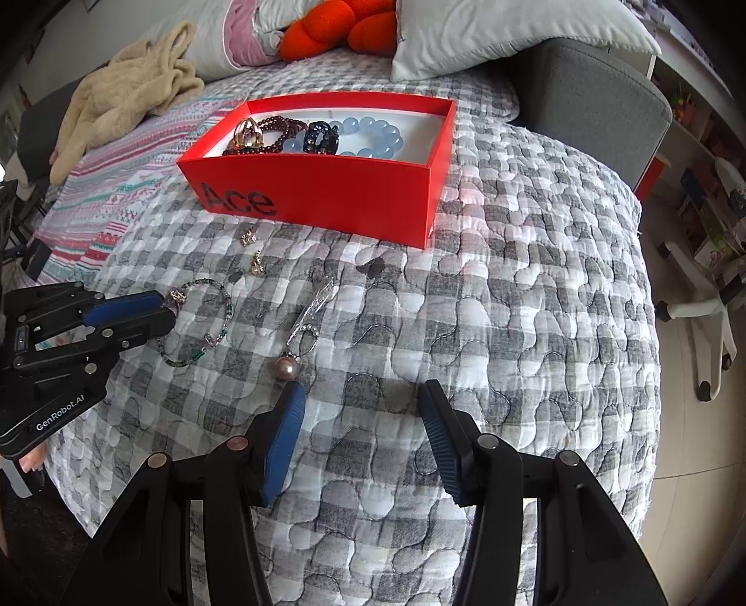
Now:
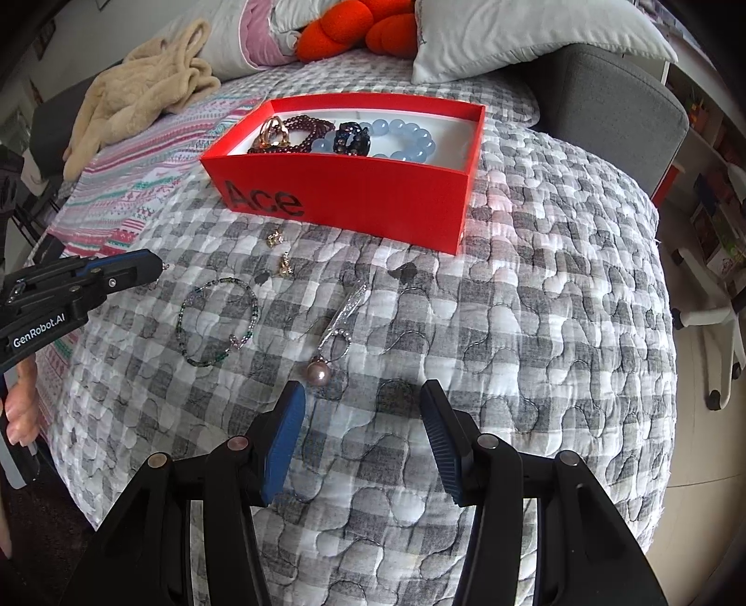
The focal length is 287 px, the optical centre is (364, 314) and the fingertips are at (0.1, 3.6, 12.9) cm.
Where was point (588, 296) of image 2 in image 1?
[562, 287]
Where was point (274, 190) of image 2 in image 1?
[247, 191]
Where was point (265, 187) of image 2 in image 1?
[239, 188]
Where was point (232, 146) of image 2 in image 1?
[208, 148]
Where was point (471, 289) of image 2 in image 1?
[439, 282]
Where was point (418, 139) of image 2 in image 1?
[386, 135]
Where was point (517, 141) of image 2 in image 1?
[493, 135]
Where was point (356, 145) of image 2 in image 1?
[325, 143]
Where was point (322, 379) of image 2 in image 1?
[290, 373]
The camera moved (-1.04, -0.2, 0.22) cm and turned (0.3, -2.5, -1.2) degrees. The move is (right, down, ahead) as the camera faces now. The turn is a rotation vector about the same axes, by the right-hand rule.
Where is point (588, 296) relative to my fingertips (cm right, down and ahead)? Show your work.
Match in image 1: (562, 287)
Lens distortion: too large to triangulate
Estimated depth ≈ 13.7 cm
Right of the camera ≈ 13.8 cm
Down from the camera ≈ -1.1 cm
From the fingertips = (right, down, depth) − fingertips = (13.8, -1.1, 13.7) − (0.1, 3.6, 12.9) = (13.7, -4.7, 0.8) cm
If I closed now, would that point be between the fingertips? no
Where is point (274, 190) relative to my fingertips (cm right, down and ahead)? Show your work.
Match in image 1: (247, 191)
Lens distortion: too large to triangulate
Estimated depth ≈ 16.8 cm
Right of the camera ≈ -5.9 cm
Down from the camera ≈ -8.1 cm
From the fingertips = (right, down, depth) − fingertips = (-5.9, -8.1, 16.8) − (0.1, 3.6, 12.9) = (-6.0, -11.7, 3.9) cm
If I closed now, would that point be between the fingertips? no
